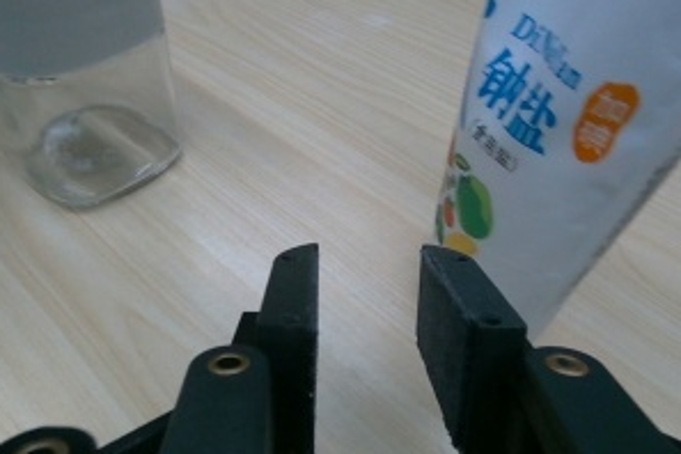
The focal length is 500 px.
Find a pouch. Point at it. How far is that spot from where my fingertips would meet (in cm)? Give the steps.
Where the fingertips would meet: at (366, 283), depth: about 11.2 cm
Pouch: at (576, 127), depth: about 10.9 cm
Forward = object depth - fingertip depth = 10.9 - 11.2 = -0.3 cm
Right of the fingertips: about 4.6 cm
Down from the fingertips: about -3.4 cm
Straight-line distance = sqrt(forward^2 + right^2 + down^2) = sqrt((-0.3)^2 + 4.6^2 + (-3.4)^2) = 5.7 cm
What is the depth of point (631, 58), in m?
0.095
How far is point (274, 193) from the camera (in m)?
0.244
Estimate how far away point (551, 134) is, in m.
0.114
